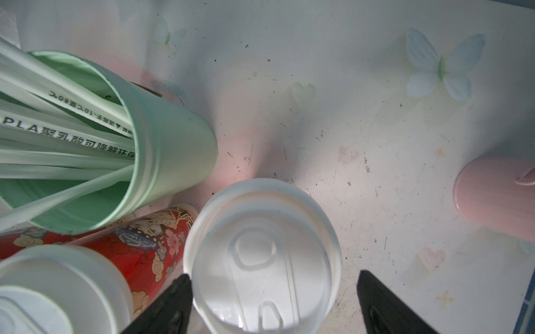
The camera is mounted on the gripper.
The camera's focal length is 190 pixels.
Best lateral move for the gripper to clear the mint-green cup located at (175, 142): right.
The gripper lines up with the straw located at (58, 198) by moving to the left.
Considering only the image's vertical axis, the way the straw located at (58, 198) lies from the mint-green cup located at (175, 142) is down.
